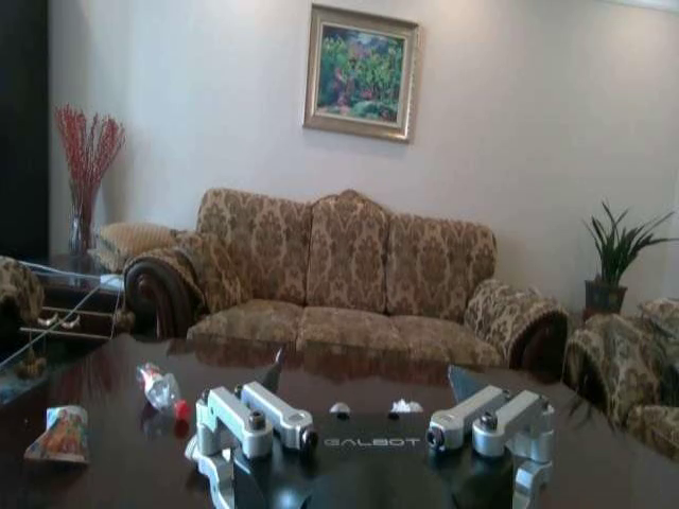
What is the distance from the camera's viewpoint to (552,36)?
105.28 inches

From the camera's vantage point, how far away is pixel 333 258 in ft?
7.754

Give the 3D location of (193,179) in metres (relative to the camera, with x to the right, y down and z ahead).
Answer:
(-1.127, -0.449, 2.585)

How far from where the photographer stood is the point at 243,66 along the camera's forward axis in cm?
255.1

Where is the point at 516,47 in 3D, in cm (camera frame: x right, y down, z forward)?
(134.3, -123.6, 266.0)

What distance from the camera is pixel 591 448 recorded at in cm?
94.7

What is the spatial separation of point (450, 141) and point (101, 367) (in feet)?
8.071

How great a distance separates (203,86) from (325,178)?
1.035 metres

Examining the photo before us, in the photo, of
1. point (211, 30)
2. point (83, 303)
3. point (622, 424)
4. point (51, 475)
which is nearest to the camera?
point (51, 475)

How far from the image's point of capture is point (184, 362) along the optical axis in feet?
3.741

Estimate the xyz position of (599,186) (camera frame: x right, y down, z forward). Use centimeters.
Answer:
(209.1, -44.6, 278.3)

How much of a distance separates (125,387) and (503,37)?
2949 millimetres

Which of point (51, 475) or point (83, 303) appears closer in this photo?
point (51, 475)

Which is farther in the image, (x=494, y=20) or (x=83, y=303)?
(x=494, y=20)

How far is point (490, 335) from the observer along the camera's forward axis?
199.0cm

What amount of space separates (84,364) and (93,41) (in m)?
2.263

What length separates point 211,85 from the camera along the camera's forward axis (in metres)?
2.549

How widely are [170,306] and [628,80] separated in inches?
139.74

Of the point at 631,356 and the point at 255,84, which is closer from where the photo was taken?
the point at 631,356

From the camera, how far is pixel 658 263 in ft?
9.449

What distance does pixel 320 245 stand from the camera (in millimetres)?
2374

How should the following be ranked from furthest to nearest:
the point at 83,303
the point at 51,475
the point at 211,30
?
the point at 211,30, the point at 83,303, the point at 51,475

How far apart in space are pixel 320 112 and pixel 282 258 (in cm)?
90.4
